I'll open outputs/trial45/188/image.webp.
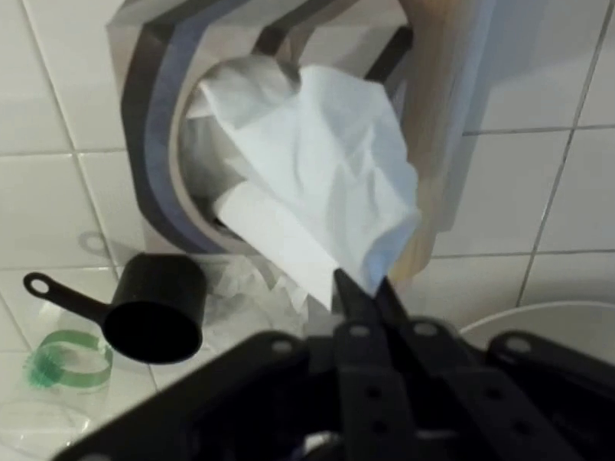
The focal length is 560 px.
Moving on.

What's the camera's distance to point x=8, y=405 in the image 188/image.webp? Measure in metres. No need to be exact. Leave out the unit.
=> 0.59
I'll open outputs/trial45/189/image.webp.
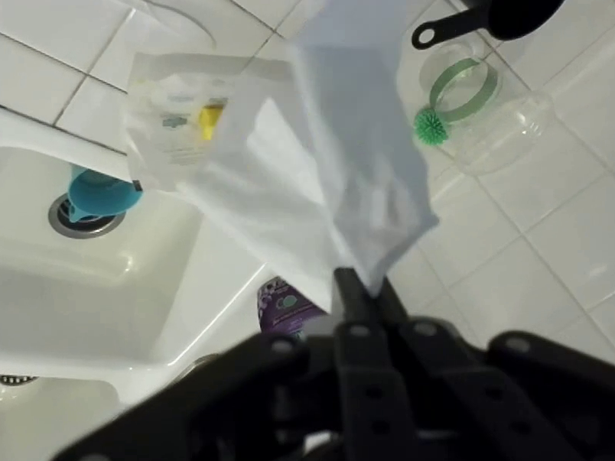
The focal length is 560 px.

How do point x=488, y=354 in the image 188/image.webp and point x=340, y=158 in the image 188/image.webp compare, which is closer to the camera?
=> point x=488, y=354 in the image 188/image.webp
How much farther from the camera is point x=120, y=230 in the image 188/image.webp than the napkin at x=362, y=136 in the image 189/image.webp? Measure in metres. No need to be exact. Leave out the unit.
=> 0.26
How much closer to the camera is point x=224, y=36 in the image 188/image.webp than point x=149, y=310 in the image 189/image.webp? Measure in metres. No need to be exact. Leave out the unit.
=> 0.73
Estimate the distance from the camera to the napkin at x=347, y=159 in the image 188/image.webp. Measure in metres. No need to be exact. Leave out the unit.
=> 0.16
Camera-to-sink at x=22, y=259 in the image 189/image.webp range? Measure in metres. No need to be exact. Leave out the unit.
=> 0.83
